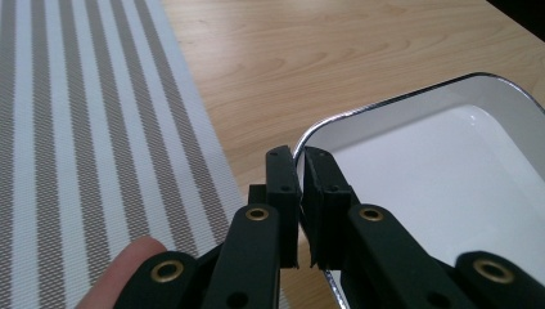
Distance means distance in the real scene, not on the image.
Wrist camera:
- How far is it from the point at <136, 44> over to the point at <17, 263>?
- Straight line: 19.1 centimeters.
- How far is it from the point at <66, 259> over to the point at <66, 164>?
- Straight line: 6.3 centimeters.
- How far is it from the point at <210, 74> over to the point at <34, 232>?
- Straight line: 16.7 centimeters.
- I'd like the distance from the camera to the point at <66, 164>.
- I'd say 18.1 centimeters.
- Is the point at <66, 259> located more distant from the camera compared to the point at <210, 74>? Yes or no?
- no
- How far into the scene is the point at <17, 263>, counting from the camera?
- It's roughly 14.7 centimeters from the lens.
